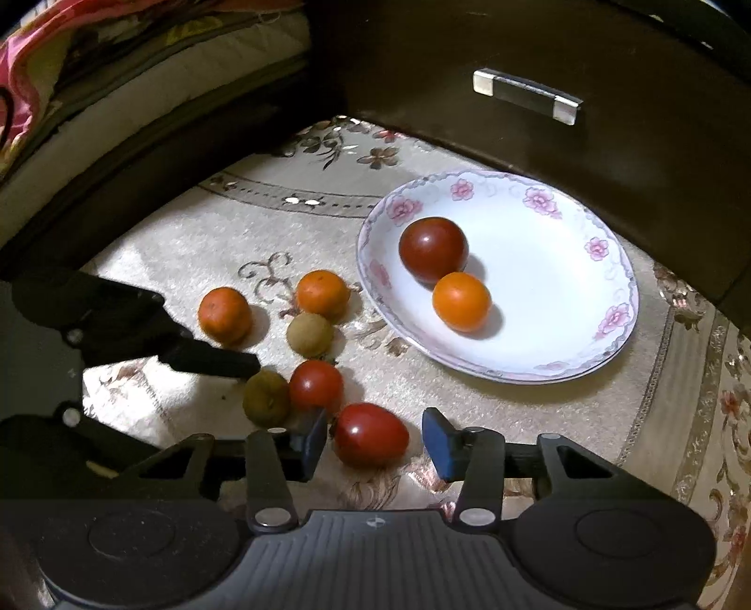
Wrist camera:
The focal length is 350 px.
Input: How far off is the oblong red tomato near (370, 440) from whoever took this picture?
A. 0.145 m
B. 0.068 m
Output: A.
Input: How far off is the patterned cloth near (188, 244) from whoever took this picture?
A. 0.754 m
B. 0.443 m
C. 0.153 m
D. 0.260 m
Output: D.
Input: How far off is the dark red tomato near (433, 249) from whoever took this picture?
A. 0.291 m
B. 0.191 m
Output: B.
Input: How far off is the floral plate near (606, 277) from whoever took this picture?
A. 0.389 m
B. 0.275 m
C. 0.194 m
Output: C.
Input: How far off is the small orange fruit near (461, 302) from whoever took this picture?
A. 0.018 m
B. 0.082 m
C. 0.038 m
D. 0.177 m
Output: D.
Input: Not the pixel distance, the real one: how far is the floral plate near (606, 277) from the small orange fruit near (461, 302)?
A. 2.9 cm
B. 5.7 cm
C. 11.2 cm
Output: C.
